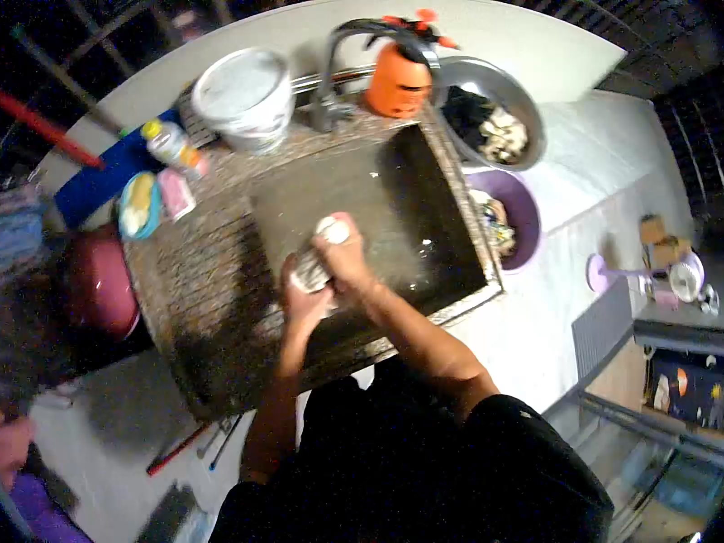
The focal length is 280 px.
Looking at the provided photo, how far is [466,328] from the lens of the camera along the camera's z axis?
1.443 meters

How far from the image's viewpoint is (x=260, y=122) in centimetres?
41.3

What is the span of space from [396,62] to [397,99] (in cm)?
8.7

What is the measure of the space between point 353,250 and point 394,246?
1.108ft

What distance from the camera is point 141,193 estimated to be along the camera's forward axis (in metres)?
0.462

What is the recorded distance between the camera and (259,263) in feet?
2.017

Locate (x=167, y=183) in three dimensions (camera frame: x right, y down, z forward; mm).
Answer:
(-425, -195, 480)

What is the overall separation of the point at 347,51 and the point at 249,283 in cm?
64.4

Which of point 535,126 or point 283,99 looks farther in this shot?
point 535,126

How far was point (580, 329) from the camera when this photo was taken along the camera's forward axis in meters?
1.586

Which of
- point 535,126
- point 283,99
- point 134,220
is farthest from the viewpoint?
point 535,126

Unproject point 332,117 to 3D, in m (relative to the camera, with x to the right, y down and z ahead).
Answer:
(-0.062, -0.322, 0.518)

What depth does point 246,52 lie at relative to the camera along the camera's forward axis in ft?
1.187

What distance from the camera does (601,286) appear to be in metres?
1.579

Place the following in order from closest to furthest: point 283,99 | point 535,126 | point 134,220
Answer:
point 283,99 < point 134,220 < point 535,126

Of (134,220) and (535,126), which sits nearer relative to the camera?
(134,220)

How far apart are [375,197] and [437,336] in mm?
486

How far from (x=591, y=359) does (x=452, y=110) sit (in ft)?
7.186

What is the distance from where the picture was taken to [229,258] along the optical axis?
0.609m

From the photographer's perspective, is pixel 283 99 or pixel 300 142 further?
pixel 300 142

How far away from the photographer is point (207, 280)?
0.592 meters

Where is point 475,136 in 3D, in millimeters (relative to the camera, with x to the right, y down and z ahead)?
(343, -408, 725)

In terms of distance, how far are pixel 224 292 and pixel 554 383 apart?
2.111 metres
